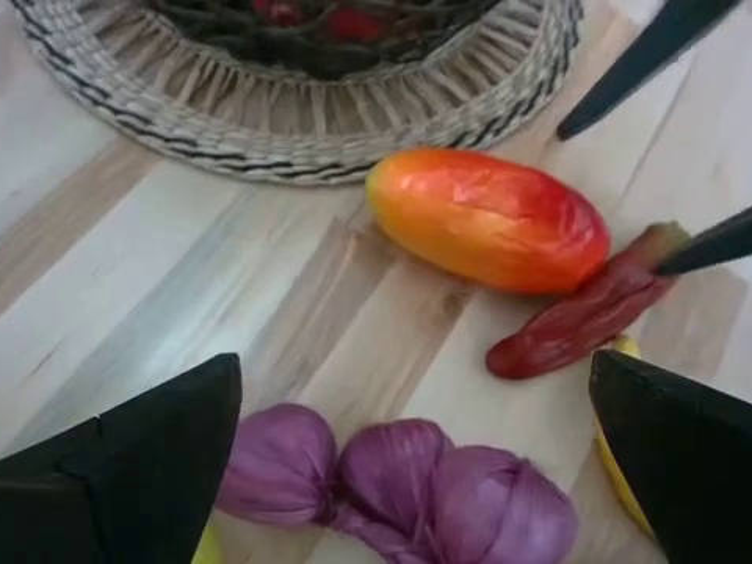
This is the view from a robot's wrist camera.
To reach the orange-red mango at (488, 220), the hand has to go right.
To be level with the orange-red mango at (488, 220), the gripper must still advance 12.4 centimetres.
